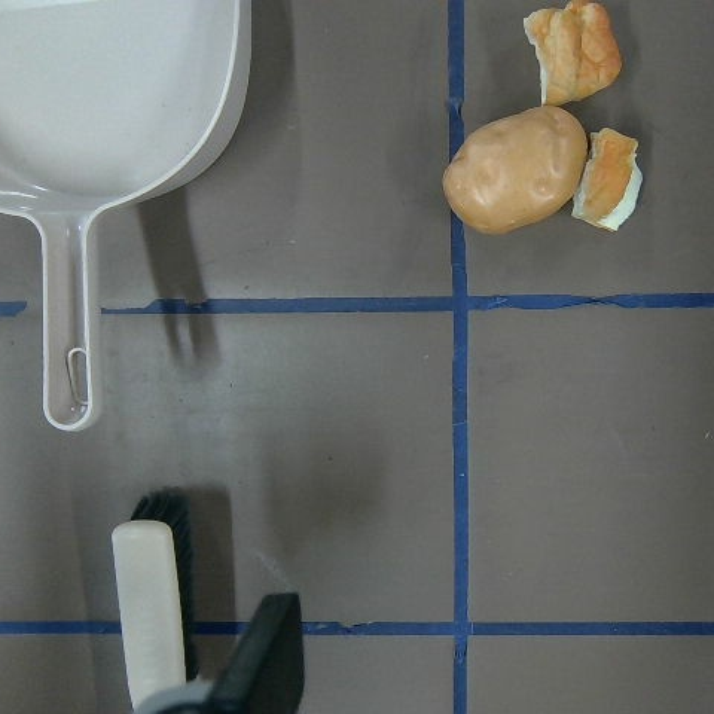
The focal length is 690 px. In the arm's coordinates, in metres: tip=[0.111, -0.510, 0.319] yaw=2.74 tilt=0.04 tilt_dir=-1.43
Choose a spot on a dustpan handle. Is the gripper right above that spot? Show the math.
Dustpan handle: pixel (70, 304)
Where the gripper would land: (483, 403)
Offset right in the image ≈ -0.240 m
Offset up in the image ≈ 0.075 m
Image right, in the arm's axes = (cos(yaw), sin(yaw)) = (cos(2.74), sin(2.74)) = (-0.920, 0.391)
Image up, in the arm's axes = (-sin(yaw), cos(yaw)) = (-0.391, -0.920)
Move = offset right × image right + offset up × image up = -0.240 × (-0.920, 0.391) + 0.075 × (-0.391, -0.920) = (0.191, -0.163) m
Goal = tip + move = (0.111, -0.510) + (0.191, -0.163) = (0.302, -0.673) m
Length of the move = √(0.191² + (-0.163)²) = 0.251 m
Lined up (within 0.02 m)? 0.251 ≥ 0.02, so no
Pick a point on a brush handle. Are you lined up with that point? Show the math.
Brush handle: pixel (143, 543)
Where the gripper would land: (483, 403)
Offset right in the image ≈ -0.221 m
Offset up in the image ≈ -0.079 m
Image right, in the arm's axes = (cos(yaw), sin(yaw)) = (cos(2.74), sin(2.74)) = (-0.920, 0.391)
Image up, in the arm's axes = (-sin(yaw), cos(yaw)) = (-0.391, -0.920)
Move = offset right × image right + offset up × image up = -0.221 × (-0.920, 0.391) + (-0.079) × (-0.391, -0.920) = (0.234, -0.014) m
Goal = tip + move = (0.111, -0.510) + (0.234, -0.014) = (0.345, -0.524) m
Length of the move = √(0.234² + (-0.014)²) = 0.234 m
Lined up (within 0.02 m)? 0.234 ≥ 0.02, so no
